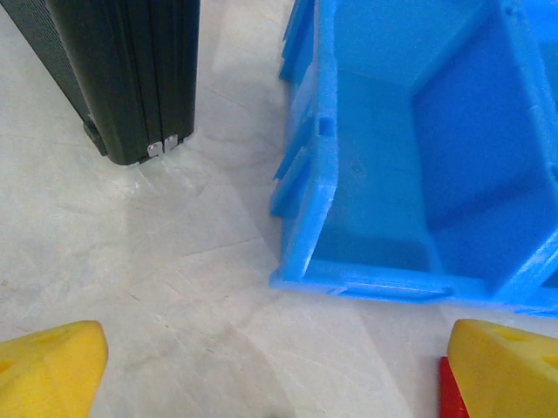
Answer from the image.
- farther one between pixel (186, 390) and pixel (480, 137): pixel (480, 137)
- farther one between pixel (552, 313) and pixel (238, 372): pixel (552, 313)
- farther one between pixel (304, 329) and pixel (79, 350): pixel (304, 329)
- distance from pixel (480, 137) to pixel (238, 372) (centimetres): 23.8
